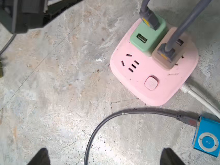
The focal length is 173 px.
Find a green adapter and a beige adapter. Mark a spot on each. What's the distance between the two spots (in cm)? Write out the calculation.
Green adapter: pixel (146, 35), depth ≈ 19.0 cm
Beige adapter: pixel (161, 57), depth ≈ 18.3 cm
Gap across the image ≈ 2.6 cm
Depth gap = 19.0 − 18.3 = 0.7 cm
Total distance = √(gap across the image² + depth gap²) = √(2.6² + 0.7²) = 2.7 cm
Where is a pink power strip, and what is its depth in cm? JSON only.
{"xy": [152, 72], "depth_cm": 23.0}
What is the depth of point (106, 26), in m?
0.287
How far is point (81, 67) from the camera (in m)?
0.295
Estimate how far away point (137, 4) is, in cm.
27.4
